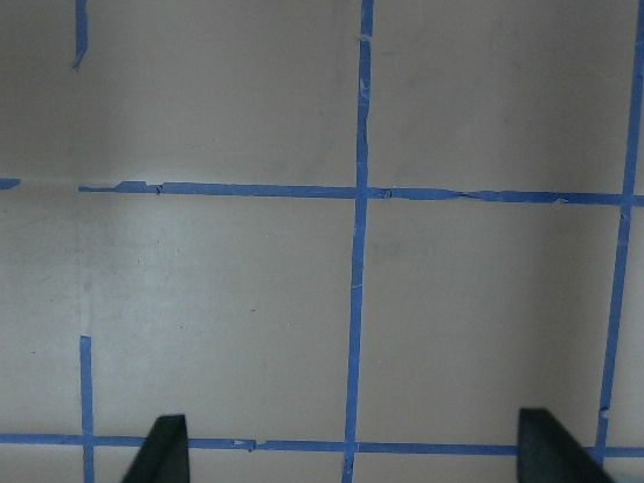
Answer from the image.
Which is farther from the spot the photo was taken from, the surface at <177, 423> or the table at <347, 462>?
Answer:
The table at <347, 462>.
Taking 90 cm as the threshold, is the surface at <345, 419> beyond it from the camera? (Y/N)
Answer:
N.
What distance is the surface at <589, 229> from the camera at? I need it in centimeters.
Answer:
49.7 cm.
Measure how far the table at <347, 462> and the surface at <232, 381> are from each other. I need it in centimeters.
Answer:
13.5 cm.
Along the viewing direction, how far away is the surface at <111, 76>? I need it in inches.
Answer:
18.3 in.
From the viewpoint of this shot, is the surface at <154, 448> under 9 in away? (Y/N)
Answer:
Y.
